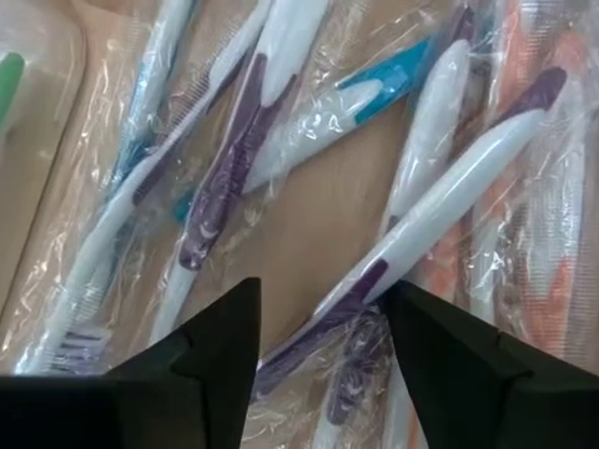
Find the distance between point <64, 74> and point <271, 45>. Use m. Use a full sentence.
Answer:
The direct distance between point <64, 74> and point <271, 45> works out to 0.065 m.
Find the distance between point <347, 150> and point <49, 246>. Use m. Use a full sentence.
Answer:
The direct distance between point <347, 150> and point <49, 246> works out to 0.092 m.
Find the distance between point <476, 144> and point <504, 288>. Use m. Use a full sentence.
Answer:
The direct distance between point <476, 144> and point <504, 288> works out to 0.039 m.
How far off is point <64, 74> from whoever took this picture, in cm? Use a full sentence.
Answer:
The camera is separated from point <64, 74> by 12.0 cm.
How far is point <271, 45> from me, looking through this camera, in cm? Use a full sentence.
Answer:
Point <271, 45> has a depth from the camera of 10.7 cm.
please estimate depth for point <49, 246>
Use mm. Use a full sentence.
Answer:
The distance between the lens and point <49, 246> is 118 mm.
